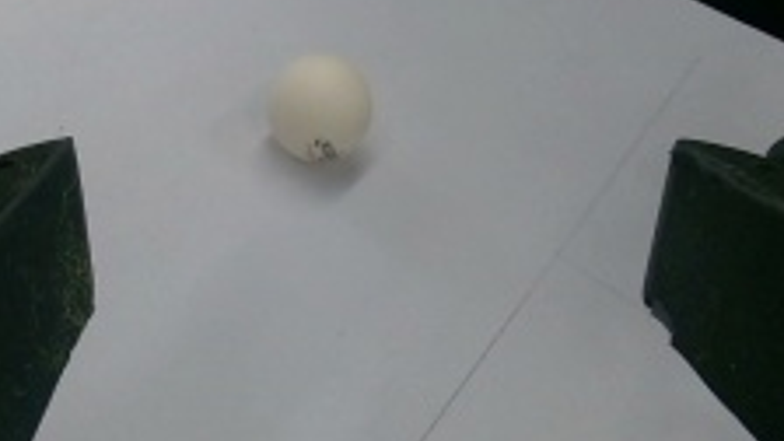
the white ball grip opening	39 mm
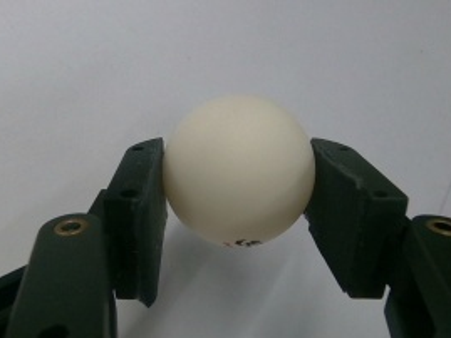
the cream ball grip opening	37 mm
